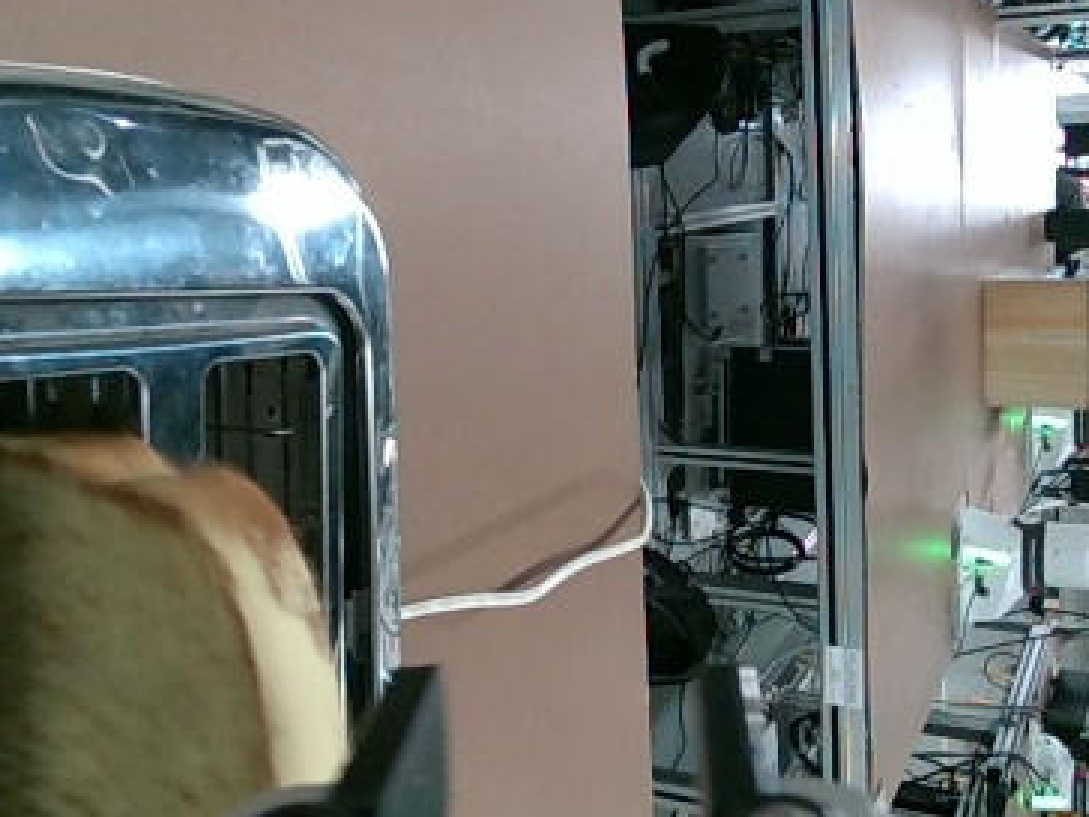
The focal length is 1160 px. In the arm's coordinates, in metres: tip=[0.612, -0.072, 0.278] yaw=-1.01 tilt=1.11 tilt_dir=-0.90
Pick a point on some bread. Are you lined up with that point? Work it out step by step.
Bread: at (157, 674)
Spot straight below the gripper: (271, 671)
Gap right in the image ≈ -0.006 m
Gap up in the image ≈ -0.001 m
Image right, in the arm's axes = (cos(yaw), sin(yaw)) = (cos(-1.01), sin(-1.01)) = (0.532, -0.847)
Image up, in the arm's axes = (-sin(yaw), cos(yaw)) = (0.847, 0.532)
Move = gap right × image right + gap up × image up = -0.006 × (0.532, -0.847) + (-0.001) × (0.847, 0.532) = (-0.004, 0.005) m
Target = tip + move = (0.612, -0.072) + (-0.004, 0.005) = (0.608, -0.067) m
Length of the move = √((-0.004)² + 0.005²) = 0.006 m
Lined up (within 0.02 m)? 0.006 < 0.02, so yes
